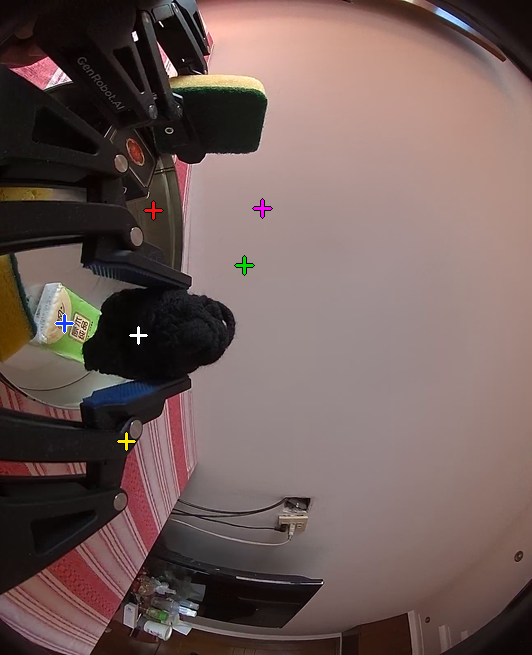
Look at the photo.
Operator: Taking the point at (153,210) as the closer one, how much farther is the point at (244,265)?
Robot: 0.207 m
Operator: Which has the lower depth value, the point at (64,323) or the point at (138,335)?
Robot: The point at (138,335)
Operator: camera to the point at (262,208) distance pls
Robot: 0.447 m
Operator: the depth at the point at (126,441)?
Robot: 0.067 m
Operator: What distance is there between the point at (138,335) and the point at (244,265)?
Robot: 0.405 m
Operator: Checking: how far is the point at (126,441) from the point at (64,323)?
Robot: 0.097 m
